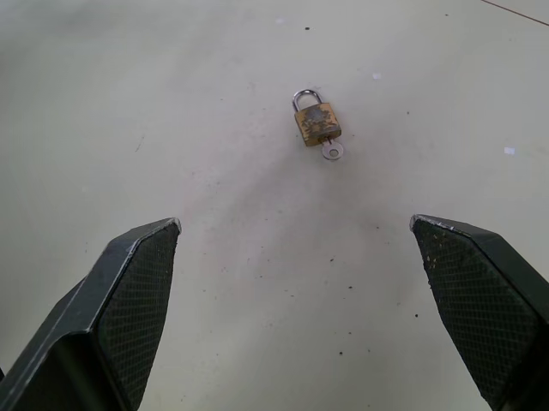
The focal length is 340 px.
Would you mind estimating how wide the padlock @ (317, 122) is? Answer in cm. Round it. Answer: 2 cm
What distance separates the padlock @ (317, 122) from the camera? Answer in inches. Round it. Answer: 8 in
